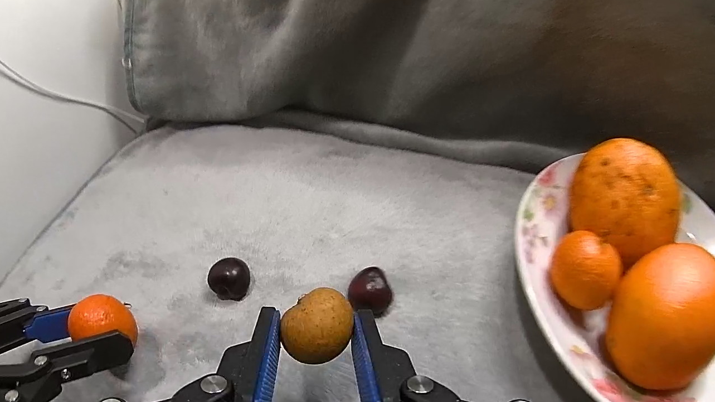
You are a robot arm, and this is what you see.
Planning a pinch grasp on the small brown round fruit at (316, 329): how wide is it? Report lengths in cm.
2.7 cm
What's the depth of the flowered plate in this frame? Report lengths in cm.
11.4 cm
